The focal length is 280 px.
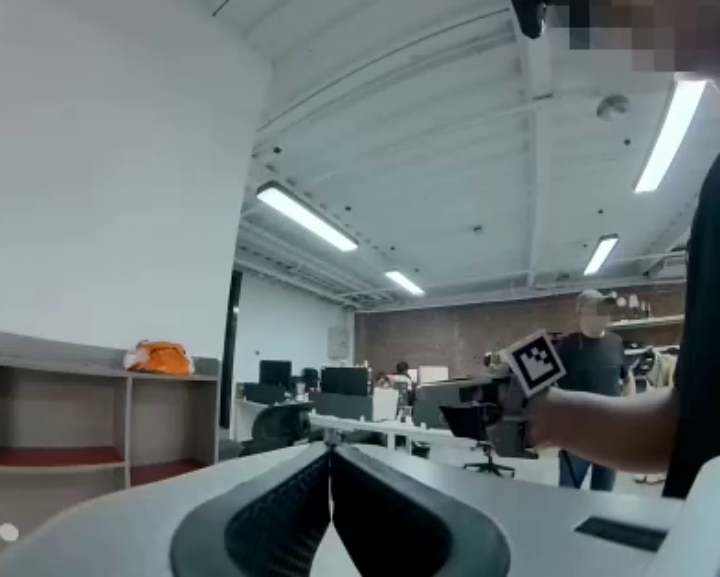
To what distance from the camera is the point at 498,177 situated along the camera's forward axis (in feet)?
7.610

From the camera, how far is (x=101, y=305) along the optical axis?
547 millimetres

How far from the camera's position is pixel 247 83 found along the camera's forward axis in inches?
44.17

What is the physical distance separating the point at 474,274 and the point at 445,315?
0.847 m

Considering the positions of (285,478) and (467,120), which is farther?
(467,120)

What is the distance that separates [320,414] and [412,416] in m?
1.039

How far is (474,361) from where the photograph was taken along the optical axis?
4380 mm

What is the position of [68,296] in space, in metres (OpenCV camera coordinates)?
(-0.717, 0.009, 0.473)

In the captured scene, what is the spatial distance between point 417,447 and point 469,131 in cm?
315.8

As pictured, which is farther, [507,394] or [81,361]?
[81,361]

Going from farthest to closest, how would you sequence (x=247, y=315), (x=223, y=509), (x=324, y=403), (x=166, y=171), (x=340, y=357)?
(x=340, y=357)
(x=247, y=315)
(x=324, y=403)
(x=166, y=171)
(x=223, y=509)

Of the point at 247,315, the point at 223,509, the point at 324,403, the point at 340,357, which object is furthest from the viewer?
the point at 340,357

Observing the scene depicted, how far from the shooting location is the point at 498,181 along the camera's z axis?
236.7 cm

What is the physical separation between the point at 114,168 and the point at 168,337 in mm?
540

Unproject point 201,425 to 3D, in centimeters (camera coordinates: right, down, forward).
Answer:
(-47.7, 41.7, 70.0)

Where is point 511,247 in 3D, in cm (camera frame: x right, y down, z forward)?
(207.4, -57.6, 360.9)

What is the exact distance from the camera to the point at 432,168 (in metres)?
2.264

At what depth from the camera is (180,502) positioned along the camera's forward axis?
54 mm

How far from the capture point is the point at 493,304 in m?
4.557

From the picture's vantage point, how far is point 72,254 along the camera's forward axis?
1.607 feet

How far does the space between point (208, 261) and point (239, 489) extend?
955 millimetres

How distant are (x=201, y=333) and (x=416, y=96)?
5.981 ft
